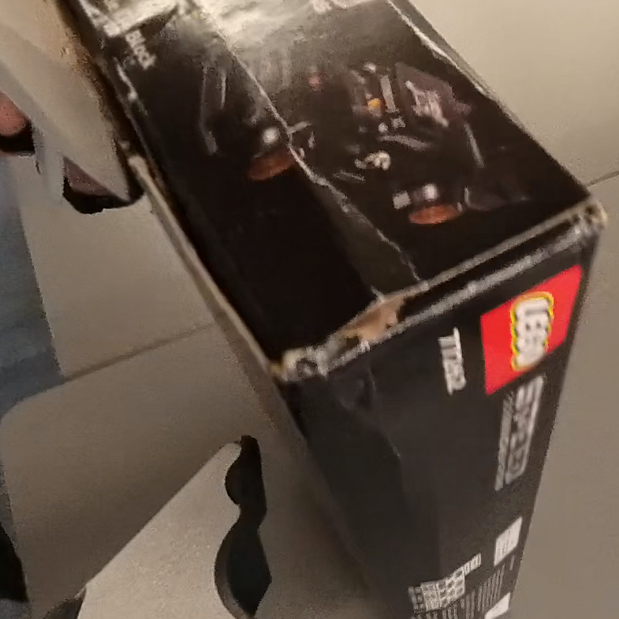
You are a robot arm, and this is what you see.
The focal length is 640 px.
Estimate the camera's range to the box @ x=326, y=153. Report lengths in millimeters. ~122 millimeters
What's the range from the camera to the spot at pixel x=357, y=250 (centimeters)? ~10.9 centimeters
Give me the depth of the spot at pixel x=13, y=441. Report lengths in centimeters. ~43.7 centimeters
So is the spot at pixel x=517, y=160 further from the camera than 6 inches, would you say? No
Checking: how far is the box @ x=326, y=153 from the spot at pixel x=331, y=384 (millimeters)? ~41 millimeters
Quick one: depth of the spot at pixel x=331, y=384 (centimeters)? ~10.5 centimeters
